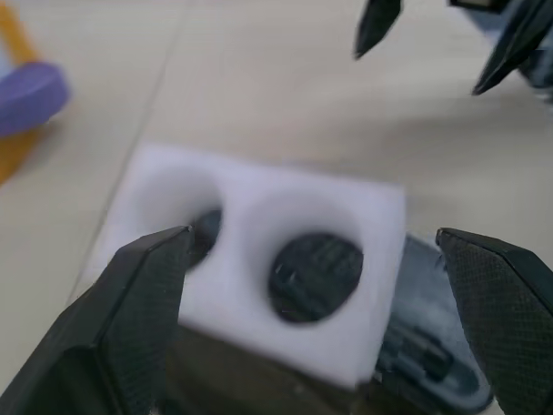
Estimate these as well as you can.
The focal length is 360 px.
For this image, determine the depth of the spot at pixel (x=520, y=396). 2.6 in
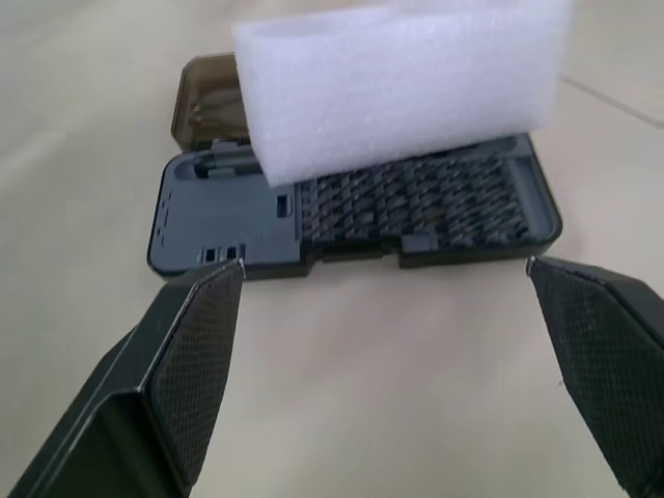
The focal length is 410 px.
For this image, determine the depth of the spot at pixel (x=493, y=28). 7.1 in
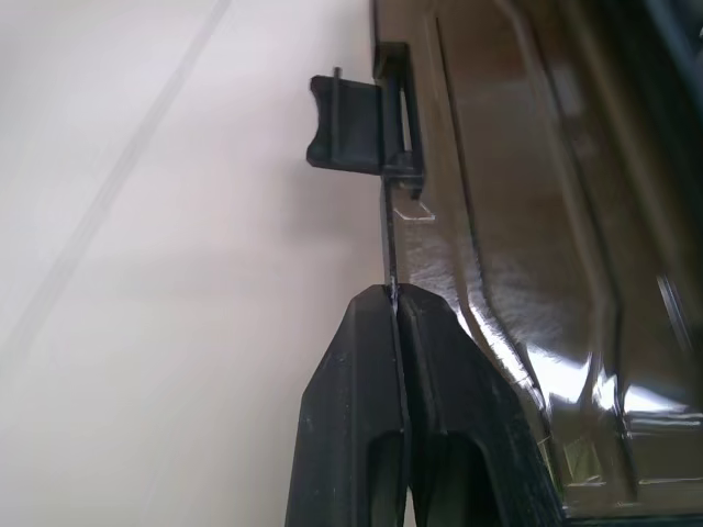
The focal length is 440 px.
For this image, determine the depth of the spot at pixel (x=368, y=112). 4.8 in
